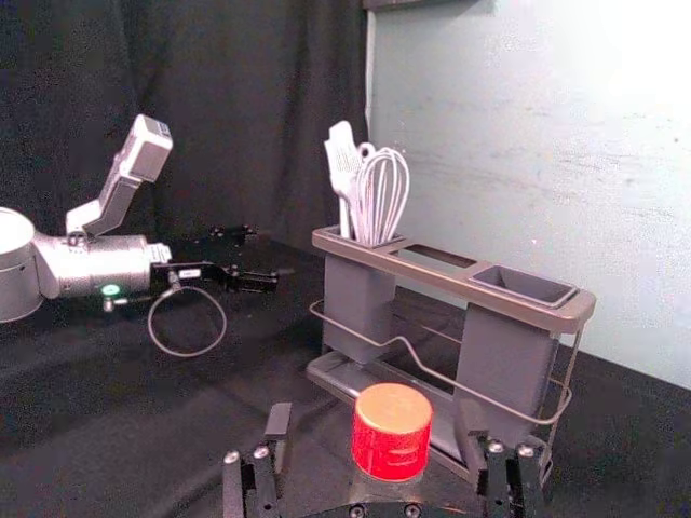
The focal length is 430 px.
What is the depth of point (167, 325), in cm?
53.7
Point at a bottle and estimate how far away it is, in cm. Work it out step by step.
Location: (392, 420)
Edges: (352, 441), (428, 447)
Size in pixels = sqrt((428 - 352)^2 + (447 - 441)^2) = 76 px
Actual size ≈ 2.7 cm
Depth = focal length * actual size / size in pixels = 430 * 2.7 / 76 = 15.3 cm
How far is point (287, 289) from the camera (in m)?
0.64
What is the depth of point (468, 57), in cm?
80.5
